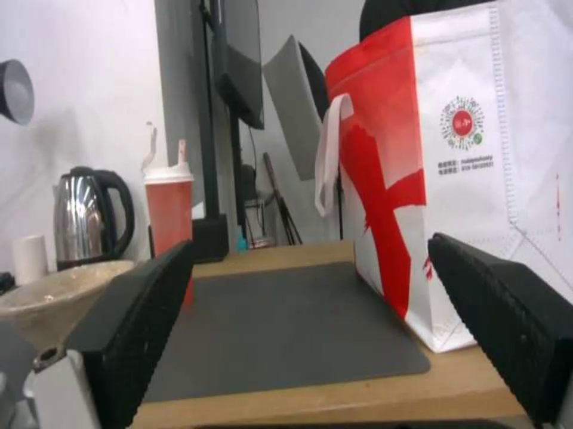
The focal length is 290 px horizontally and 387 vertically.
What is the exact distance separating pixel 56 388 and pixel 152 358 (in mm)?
29

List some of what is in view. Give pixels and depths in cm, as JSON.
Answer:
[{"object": "white strap handle", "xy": [327, 156], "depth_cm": 40.7}]

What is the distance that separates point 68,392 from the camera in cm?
6.3

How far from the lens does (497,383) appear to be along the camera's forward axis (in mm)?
272

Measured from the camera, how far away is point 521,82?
316mm

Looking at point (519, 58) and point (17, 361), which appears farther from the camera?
point (17, 361)

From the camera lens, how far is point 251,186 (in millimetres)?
2077

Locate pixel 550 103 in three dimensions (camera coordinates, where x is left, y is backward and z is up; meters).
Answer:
(-0.288, -0.315, 0.096)

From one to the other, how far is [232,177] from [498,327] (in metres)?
1.535

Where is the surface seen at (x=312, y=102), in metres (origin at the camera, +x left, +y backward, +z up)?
(-0.148, -1.770, 0.536)

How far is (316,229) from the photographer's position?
3487mm

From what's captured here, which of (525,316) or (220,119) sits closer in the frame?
(525,316)

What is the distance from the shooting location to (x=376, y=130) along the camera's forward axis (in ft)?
1.164

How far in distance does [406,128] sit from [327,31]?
310.6 centimetres

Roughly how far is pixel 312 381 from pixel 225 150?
1263mm

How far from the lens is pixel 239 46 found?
1.066 m

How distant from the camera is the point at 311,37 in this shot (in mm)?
3092

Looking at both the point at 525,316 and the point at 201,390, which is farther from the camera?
the point at 201,390
